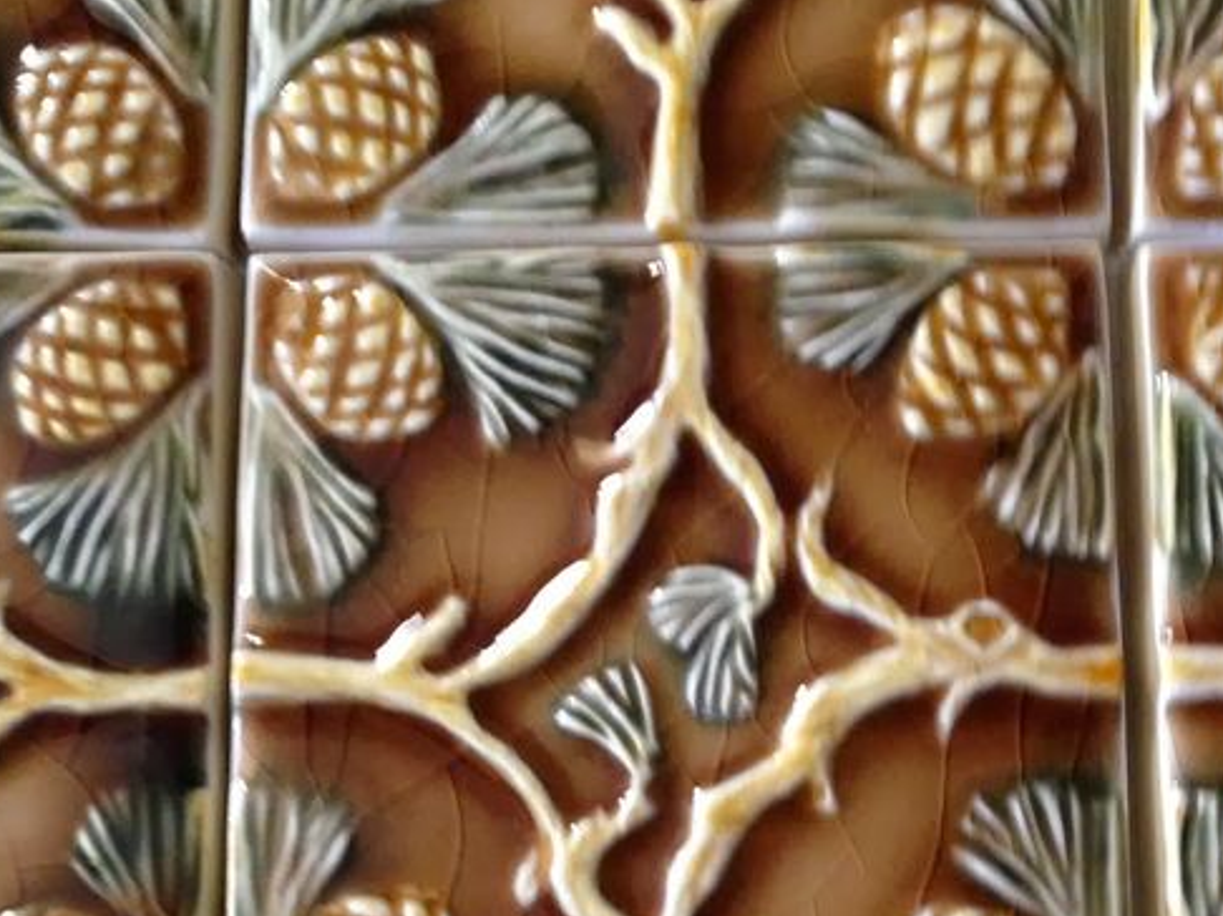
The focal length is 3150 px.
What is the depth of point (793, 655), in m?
0.537
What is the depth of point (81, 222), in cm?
54.8
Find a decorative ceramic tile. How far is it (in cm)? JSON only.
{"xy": [680, 688], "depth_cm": 53.7}
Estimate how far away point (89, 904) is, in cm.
53.5
